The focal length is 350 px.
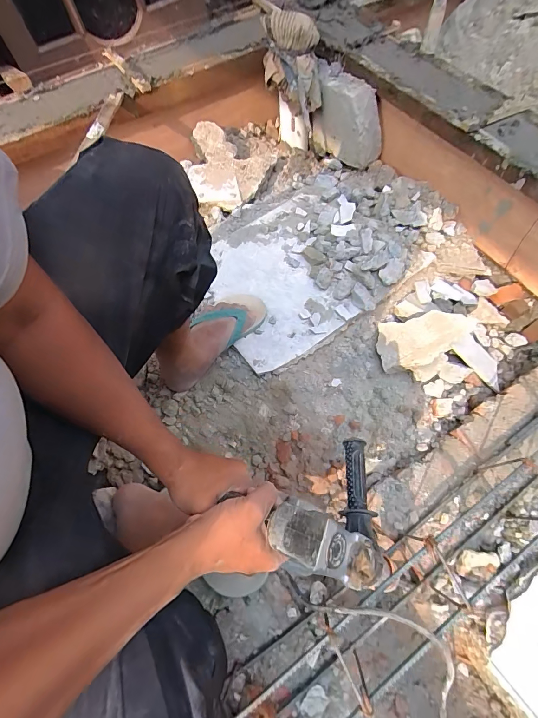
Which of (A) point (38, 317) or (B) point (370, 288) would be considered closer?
(A) point (38, 317)

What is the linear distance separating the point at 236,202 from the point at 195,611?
3.017 ft

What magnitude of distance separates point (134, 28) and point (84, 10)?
15.1 centimetres

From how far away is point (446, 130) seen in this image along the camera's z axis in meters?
0.87

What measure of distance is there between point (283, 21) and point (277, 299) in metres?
0.71

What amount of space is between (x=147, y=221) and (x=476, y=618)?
795 millimetres

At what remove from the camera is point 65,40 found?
3.562 feet

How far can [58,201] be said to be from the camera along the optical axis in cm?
34.5

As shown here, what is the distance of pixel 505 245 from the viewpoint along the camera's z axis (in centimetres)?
91.9

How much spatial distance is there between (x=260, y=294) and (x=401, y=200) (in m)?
0.49

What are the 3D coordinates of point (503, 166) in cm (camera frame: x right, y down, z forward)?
(52.5, -43.2, 79.1)

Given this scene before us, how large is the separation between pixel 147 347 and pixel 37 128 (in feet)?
2.50

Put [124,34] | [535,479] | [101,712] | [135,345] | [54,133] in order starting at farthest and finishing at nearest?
[124,34] > [54,133] > [535,479] > [135,345] > [101,712]

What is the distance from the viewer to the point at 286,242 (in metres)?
0.93

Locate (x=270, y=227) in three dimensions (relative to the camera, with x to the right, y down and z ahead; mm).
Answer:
(3, -356, 948)

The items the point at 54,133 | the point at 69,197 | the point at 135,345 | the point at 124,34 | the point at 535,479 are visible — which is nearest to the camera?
the point at 69,197

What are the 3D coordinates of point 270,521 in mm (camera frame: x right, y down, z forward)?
(1, 174, 375)

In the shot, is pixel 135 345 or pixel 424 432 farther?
pixel 424 432

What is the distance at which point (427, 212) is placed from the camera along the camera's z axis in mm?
958

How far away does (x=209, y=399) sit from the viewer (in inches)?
30.70

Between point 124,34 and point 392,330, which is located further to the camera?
point 124,34

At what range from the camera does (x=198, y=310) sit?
2.805 feet

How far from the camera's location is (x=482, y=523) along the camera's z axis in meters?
0.68
